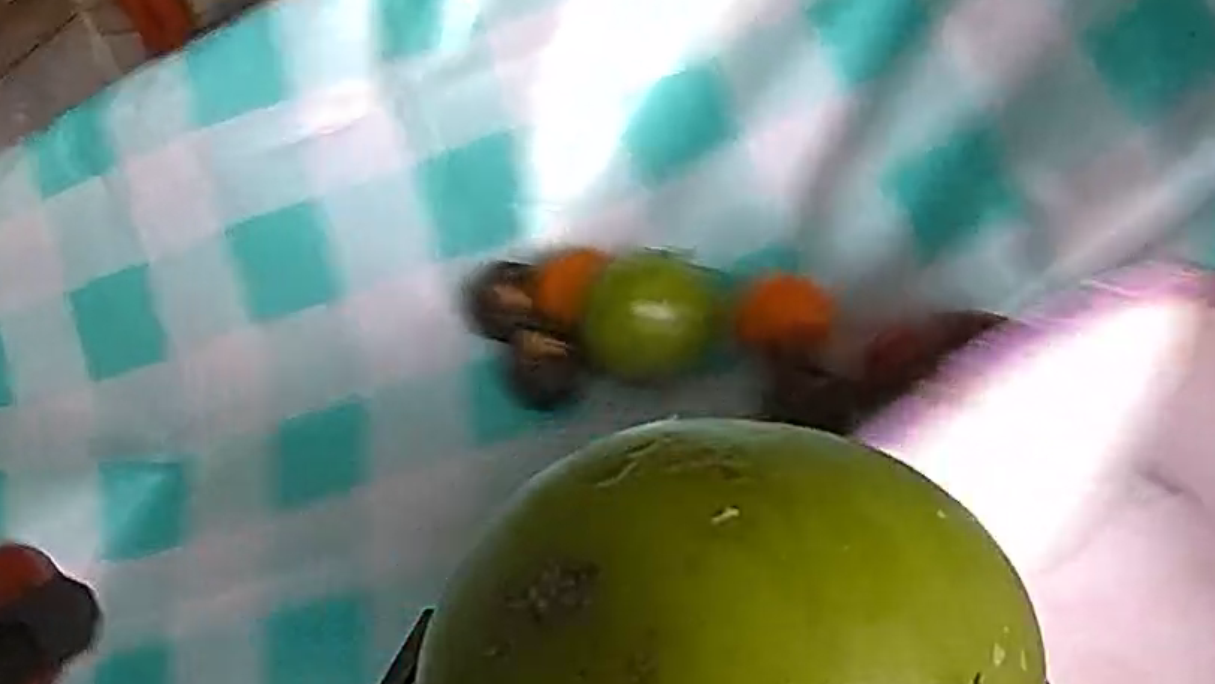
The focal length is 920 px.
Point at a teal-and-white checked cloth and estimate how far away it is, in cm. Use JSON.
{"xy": [913, 63], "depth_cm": 40.7}
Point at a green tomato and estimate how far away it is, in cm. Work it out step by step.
Pixel: (654, 306)
Opposite edges: (582, 317), (720, 317)
Apparent size = 720 - 582 = 138 px
Actual size ≈ 6.1 cm
Distance = focal length * actual size / apparent size = 920 * 6.1 / 138 = 40.7 cm
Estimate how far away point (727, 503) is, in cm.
8.7
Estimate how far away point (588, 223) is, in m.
0.467
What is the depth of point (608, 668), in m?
0.080
